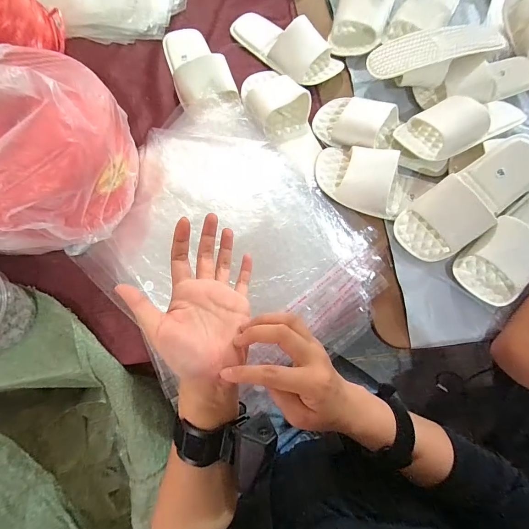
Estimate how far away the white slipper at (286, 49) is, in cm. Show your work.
Opposite edges: (248, 13), (332, 78)
Real size parallel to the image plane ≈ 19.7 cm
Apparent size = √((332 − 248)² + (78 − 13)²) = 106 px
Focal length ≈ 300 px
Depth = focal length × real size ÷ apparent size = 300 × 19.7 ÷ 106 = 55.8 cm
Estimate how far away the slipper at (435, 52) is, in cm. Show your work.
Opposite edges: (365, 65), (498, 30)
Real size parallel to the image plane ≈ 23.6 cm
Apparent size = √((498 − 365)² + (65 − 30)²) = 138 px
Depth = focal length × real size ÷ apparent size = 300 × 23.6 ÷ 138 = 51.3 cm
